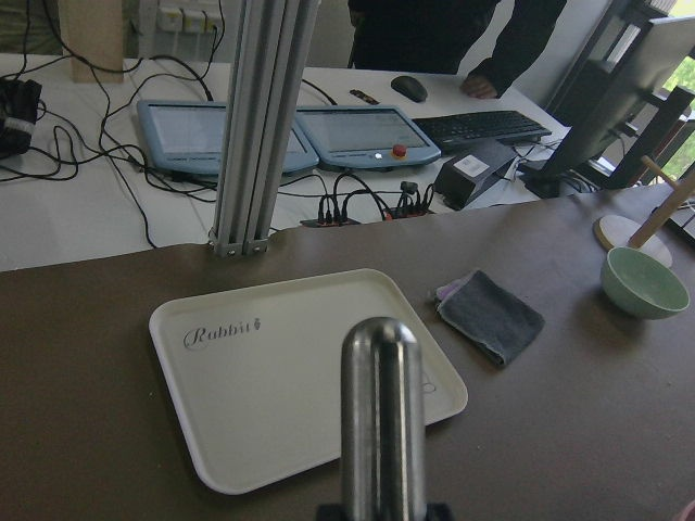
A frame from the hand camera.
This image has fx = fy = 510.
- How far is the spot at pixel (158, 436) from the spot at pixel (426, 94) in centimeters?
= 91.3
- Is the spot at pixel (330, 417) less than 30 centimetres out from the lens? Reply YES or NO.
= NO.
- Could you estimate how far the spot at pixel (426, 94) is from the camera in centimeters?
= 110.2
